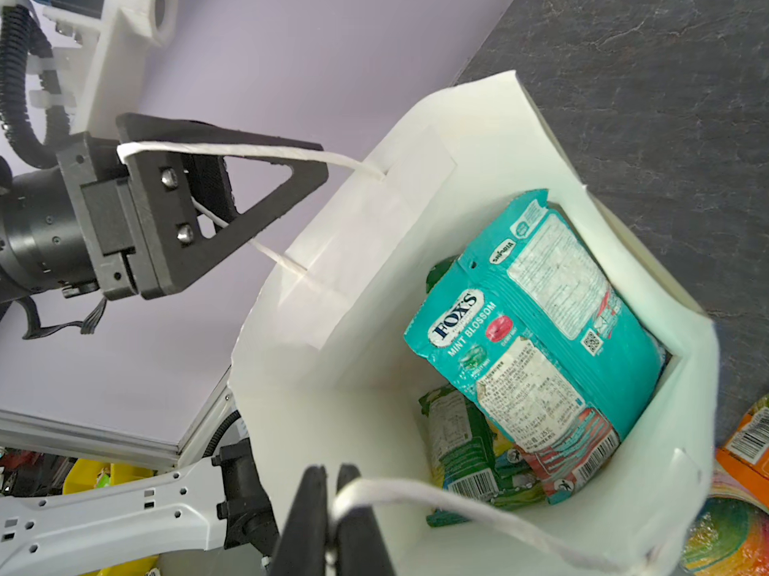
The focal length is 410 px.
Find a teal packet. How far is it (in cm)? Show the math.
Pixel: (525, 326)
Opposite edges: (477, 406), (611, 286)
Apparent span = √((611 - 477)² + (406 - 286)²) = 180 px
True span ≈ 8.2 cm
Depth = focal length · true span / apparent span = 410 · 8.2 / 180 = 18.7 cm
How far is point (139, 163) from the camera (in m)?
0.162
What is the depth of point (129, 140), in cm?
16.3
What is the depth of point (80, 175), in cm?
16.4
